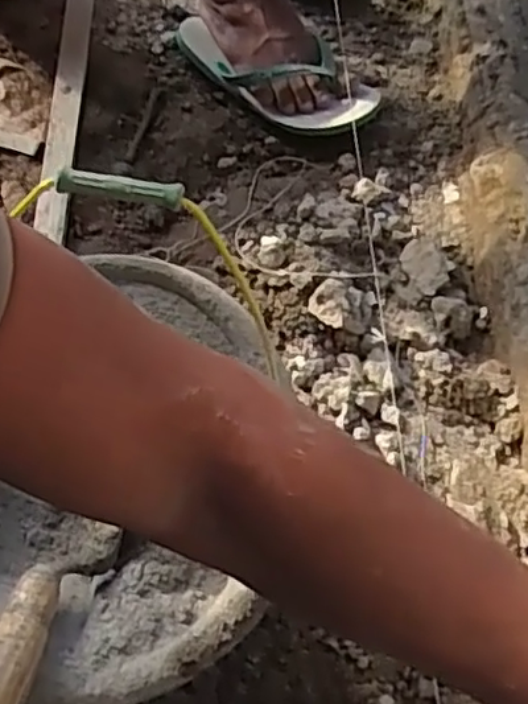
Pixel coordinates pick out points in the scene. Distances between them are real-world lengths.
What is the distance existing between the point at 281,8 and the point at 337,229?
29.4 centimetres

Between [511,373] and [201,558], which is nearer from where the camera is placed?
[201,558]

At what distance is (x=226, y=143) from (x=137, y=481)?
0.697 m

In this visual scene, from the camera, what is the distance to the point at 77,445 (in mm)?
285

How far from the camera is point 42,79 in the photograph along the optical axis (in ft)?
2.956

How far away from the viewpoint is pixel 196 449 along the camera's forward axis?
299mm

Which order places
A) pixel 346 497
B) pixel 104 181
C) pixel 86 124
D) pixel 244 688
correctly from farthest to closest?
pixel 86 124 → pixel 244 688 → pixel 104 181 → pixel 346 497

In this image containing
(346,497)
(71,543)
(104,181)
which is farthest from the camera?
(71,543)

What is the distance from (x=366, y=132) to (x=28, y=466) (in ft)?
2.432

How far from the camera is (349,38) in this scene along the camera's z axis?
1025 millimetres

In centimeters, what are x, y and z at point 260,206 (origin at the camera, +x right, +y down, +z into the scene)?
(-0.4, -16.6, 88.4)

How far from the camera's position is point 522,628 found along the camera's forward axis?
1.082ft

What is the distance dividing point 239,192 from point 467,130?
11.00 inches

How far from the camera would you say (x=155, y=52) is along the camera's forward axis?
0.960 m

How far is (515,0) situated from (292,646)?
30.46 inches

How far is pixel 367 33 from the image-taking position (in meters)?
1.029

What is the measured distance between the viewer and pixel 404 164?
0.942m

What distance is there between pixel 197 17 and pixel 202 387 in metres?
0.792

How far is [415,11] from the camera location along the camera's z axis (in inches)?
40.72

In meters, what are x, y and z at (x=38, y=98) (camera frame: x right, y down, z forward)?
(-0.267, -0.301, 0.889)

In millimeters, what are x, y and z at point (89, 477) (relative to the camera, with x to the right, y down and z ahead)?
(-65, 47, 291)

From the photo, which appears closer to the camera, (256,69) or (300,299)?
(300,299)

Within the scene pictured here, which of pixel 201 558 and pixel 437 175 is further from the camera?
pixel 437 175
